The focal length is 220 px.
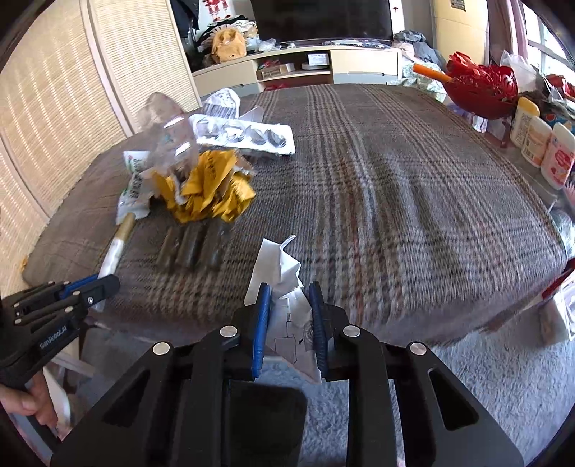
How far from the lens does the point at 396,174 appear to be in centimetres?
18.1

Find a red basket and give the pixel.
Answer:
(482, 90)

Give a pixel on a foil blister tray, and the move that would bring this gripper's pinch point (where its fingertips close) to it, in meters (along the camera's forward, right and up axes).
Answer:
(244, 135), offset (0.062, -0.041, 0.132)

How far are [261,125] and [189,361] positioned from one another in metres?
0.21

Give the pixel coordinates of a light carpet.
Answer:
[485, 377]

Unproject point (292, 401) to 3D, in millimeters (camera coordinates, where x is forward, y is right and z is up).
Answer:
(205, 7, -191)

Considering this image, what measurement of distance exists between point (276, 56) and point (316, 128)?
1.41 meters

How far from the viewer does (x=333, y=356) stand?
2.70 inches

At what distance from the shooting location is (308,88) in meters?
0.43

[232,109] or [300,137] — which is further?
[300,137]

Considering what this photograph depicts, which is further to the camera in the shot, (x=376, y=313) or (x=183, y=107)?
(x=183, y=107)

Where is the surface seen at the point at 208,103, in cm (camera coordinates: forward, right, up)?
(18.5, -7.9, 13.5)

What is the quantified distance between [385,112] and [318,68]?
1304 millimetres

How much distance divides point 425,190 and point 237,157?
0.524 ft

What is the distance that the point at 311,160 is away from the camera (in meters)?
0.22

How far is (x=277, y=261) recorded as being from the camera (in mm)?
135

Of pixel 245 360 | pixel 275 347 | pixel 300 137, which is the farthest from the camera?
pixel 300 137

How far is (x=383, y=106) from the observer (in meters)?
0.31

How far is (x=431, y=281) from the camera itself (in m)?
0.12

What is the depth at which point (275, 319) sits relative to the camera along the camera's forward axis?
0.11 m

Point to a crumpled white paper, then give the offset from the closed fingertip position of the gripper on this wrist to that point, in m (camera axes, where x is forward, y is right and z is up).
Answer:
(279, 266), offset (0.004, -0.006, 0.018)
